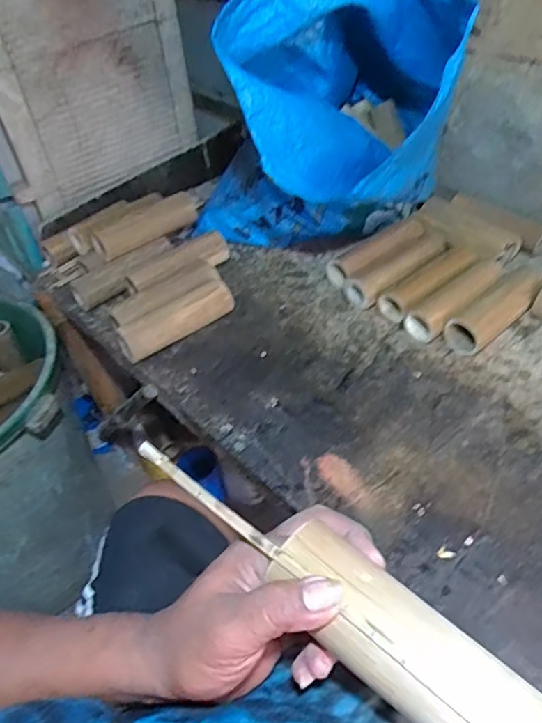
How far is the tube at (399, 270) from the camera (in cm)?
89.5
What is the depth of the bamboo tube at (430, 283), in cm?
87.7
